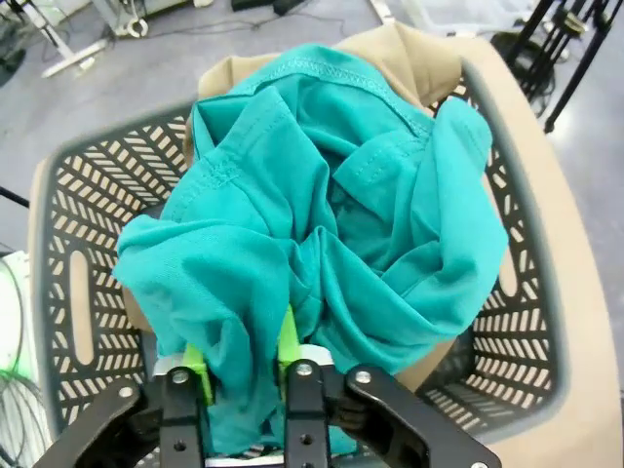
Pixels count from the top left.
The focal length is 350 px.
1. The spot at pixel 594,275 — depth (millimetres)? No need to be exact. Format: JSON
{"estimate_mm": 265}
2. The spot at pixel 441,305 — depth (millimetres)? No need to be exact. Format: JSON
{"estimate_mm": 123}
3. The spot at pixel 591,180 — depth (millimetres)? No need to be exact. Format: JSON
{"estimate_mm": 1167}
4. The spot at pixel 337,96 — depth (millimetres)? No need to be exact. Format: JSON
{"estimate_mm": 163}
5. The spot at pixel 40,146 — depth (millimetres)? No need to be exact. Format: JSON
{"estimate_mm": 1455}
